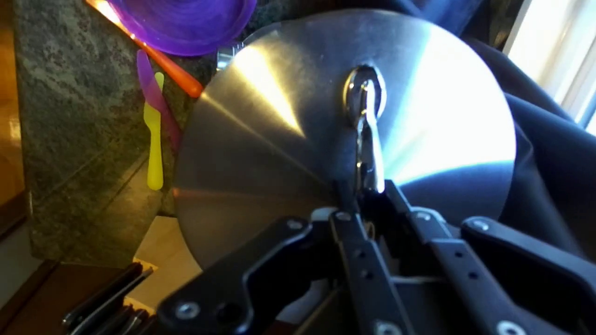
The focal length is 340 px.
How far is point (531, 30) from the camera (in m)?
0.416
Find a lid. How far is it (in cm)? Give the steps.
Location: (267, 148)
Edges: (178, 155), (505, 99)
Size in pixels = sqrt((505 - 178)**2 + (155 - 99)**2) = 332 px
Physical size ~ 16.5 cm
Depth = focal length * physical size / size in pixels = 340 * 16.5 / 332 = 16.9 cm
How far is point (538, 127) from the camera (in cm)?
30.8
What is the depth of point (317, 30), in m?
0.150
